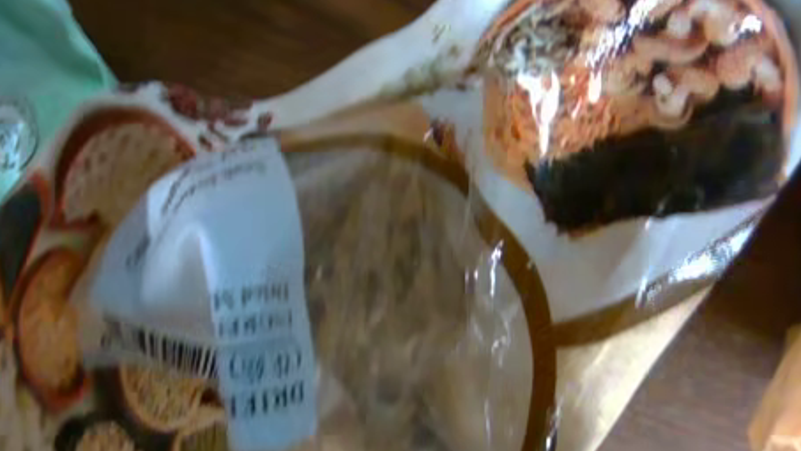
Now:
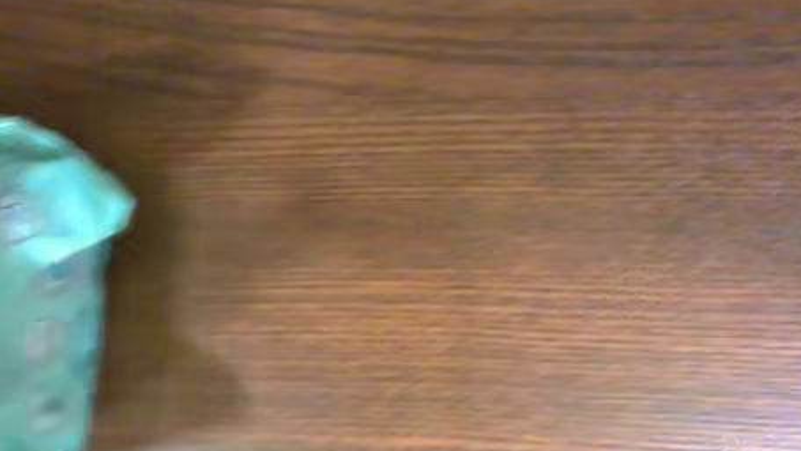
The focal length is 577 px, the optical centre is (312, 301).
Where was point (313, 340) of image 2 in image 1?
hidden
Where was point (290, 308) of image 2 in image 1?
hidden
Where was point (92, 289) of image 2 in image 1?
hidden
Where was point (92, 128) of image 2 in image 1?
[128, 24]
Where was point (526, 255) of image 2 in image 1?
hidden
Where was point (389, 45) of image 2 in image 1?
hidden
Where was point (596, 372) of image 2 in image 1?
out of view
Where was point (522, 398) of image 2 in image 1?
out of view
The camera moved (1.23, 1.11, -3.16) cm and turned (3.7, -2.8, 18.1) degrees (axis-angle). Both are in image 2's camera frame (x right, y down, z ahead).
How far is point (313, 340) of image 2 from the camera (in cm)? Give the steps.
Same point in image 1: hidden, so can't triangulate
Depth by eye ≈ 16.8 cm
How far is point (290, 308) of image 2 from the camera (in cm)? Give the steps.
Same point in image 1: hidden, so can't triangulate
Depth by eye ≈ 16.8 cm
